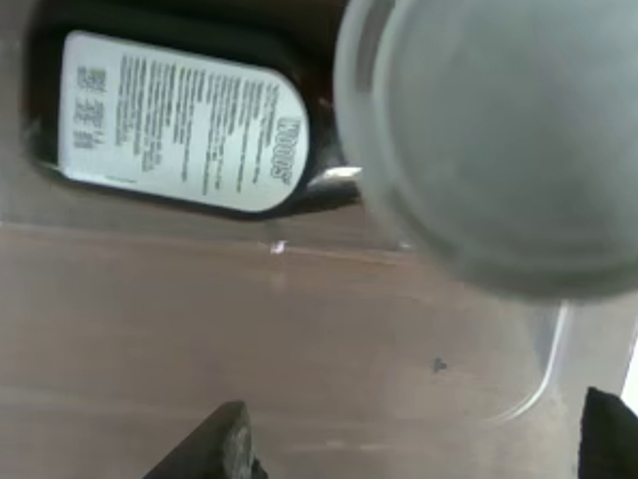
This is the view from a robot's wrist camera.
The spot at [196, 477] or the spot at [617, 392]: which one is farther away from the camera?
the spot at [617, 392]
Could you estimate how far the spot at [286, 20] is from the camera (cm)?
approx. 18.7cm
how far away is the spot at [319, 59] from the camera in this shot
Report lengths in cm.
approx. 18.1cm
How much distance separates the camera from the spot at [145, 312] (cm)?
approx. 23.9cm
